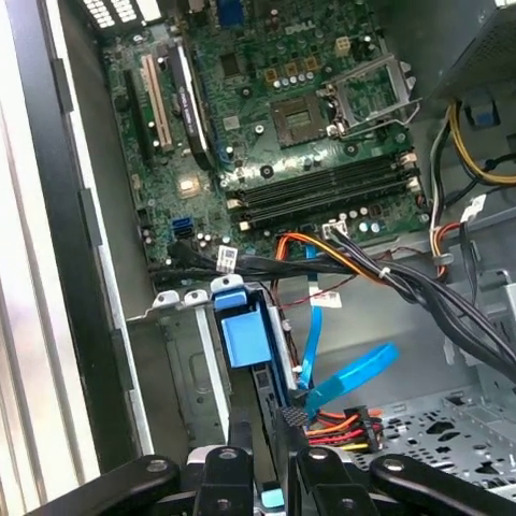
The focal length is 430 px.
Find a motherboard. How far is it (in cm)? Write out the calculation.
Location: (264, 112)
Edge pixels: (122, 143), (417, 105)
Size in pixels = sqrt((417 - 122)**2 + (143 - 105)**2) = 297 px
Physical size ~ 25.3 cm
Distance = focal length * physical size / size in pixels = 430 * 25.3 / 297 = 36.6 cm
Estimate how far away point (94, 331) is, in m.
0.214
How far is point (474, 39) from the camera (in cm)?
25.2
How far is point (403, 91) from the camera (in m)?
0.343
